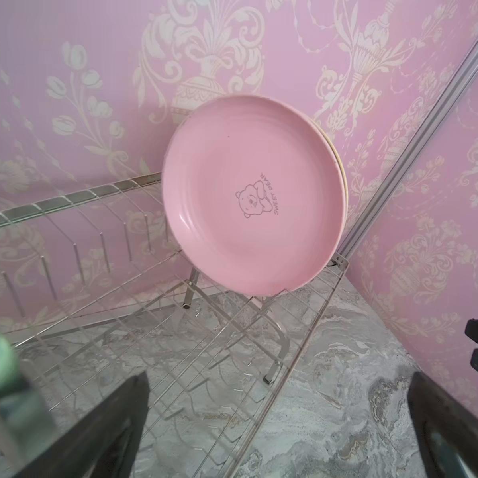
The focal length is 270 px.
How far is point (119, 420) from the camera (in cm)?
7.6
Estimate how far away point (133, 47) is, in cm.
30.7
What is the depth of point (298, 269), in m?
0.298
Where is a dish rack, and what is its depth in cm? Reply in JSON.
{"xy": [115, 309], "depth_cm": 53.5}
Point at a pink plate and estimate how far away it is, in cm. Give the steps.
Position in the image: (253, 190)
Endpoints: (164, 203), (343, 187)
Span in the image = √((343 - 164)² + (203 - 187)²) = 180 px
True span ≈ 19.5 cm
Depth = focal length × true span / span in the image = 270 × 19.5 / 180 = 29.2 cm
